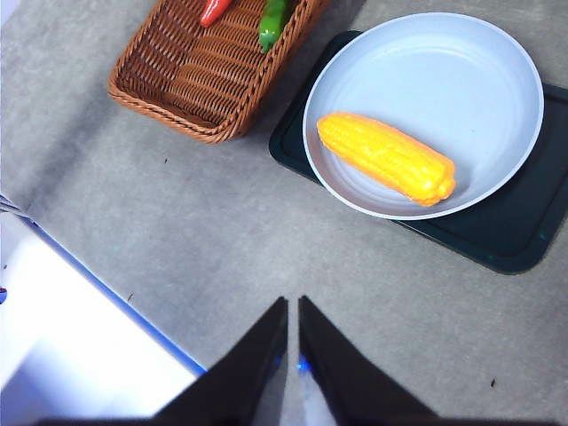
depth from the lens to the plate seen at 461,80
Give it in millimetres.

Roughly 364 millimetres

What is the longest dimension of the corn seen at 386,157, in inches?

Roughly 5.1 inches

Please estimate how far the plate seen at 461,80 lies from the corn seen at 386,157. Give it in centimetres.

Roughly 11.7 centimetres

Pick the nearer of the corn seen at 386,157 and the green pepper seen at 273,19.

The corn

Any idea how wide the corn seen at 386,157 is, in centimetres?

Roughly 4.5 centimetres

